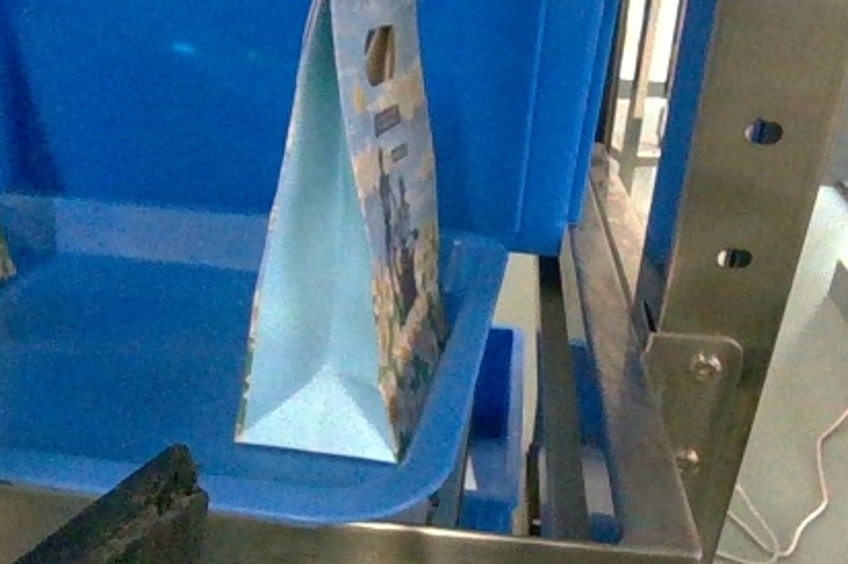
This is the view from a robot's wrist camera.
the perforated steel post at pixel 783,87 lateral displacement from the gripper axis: 9.3cm right
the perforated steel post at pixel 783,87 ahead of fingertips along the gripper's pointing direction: 20.3cm
